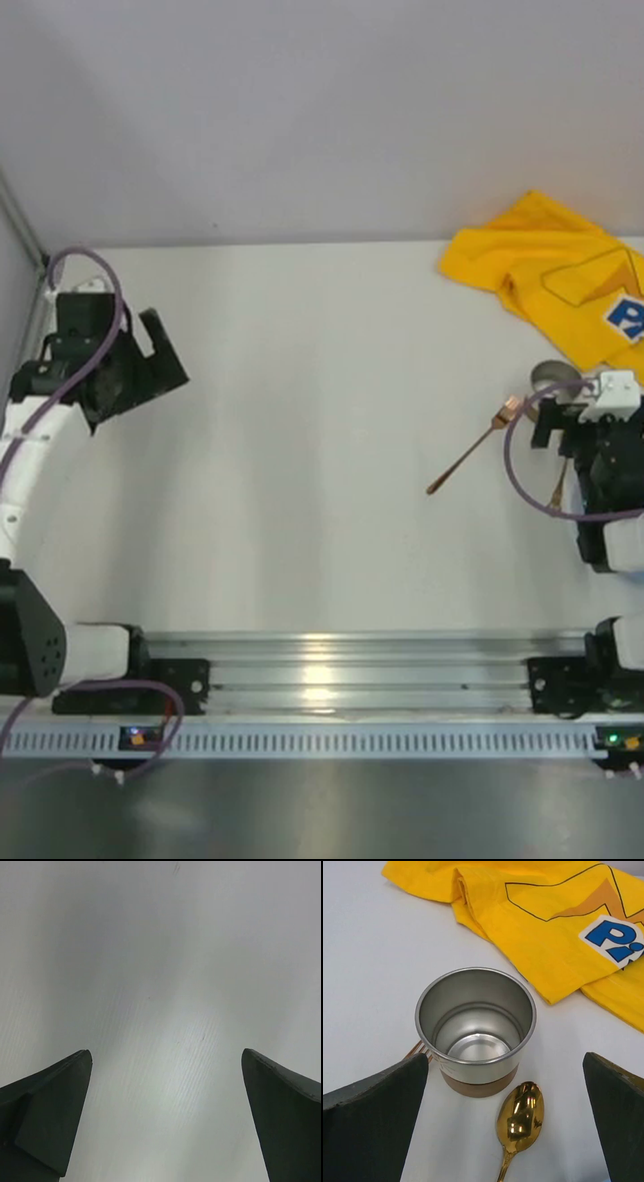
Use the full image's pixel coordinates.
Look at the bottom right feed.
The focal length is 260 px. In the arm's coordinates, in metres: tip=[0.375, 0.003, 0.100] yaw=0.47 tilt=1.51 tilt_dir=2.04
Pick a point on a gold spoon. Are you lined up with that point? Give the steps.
Gold spoon: at (520, 1118)
Where the gripper would land if it went straight down: (505, 1061)
Offset right in the picture ≈ 0.015 m
Offset up in the picture ≈ -0.015 m
Picture right, in the arm's axes = (cos(yaw), sin(yaw)) = (cos(0.47), sin(0.47)) = (0.892, 0.453)
Picture up, in the arm's axes = (-sin(yaw), cos(yaw)) = (-0.453, 0.892)
Move = offset right × picture right + offset up × picture up = 0.015 × (0.892, 0.453) + (-0.015) × (-0.453, 0.892) = (0.020, -0.007) m
Target = tip + move = (0.375, 0.003) + (0.020, -0.007) = (0.395, -0.004) m
Distance to move = √(0.020² + (-0.007)²) = 0.021 m
Lined up (within 0.02 m)? 0.021 ≥ 0.02, so no
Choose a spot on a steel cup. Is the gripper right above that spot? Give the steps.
Steel cup: at (475, 1029)
Where the gripper would land if it went straight down: (505, 1061)
Offset right in the picture ≈ -0.024 m
Offset up in the picture ≈ 0.067 m
Picture right, in the arm's axes = (cos(yaw), sin(yaw)) = (cos(0.47), sin(0.47)) = (0.892, 0.453)
Picture up, in the arm's axes = (-sin(yaw), cos(yaw)) = (-0.453, 0.892)
Move = offset right × picture right + offset up × picture up = -0.024 × (0.892, 0.453) + 0.067 × (-0.453, 0.892) = (-0.052, 0.049) m
Target = tip + move = (0.375, 0.003) + (-0.052, 0.049) = (0.323, 0.052) m
Distance to move = √((-0.052)² + 0.049²) = 0.071 m
Lined up (within 0.02 m)? 0.071 ≥ 0.02, so no
